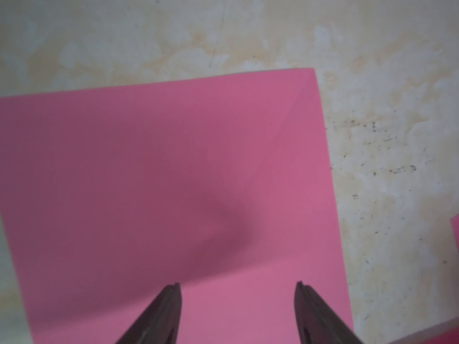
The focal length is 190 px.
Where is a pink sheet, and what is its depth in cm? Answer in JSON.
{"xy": [155, 184], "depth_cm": 10.7}
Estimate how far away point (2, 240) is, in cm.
9.1
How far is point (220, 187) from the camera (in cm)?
11.6
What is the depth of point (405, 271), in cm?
15.4
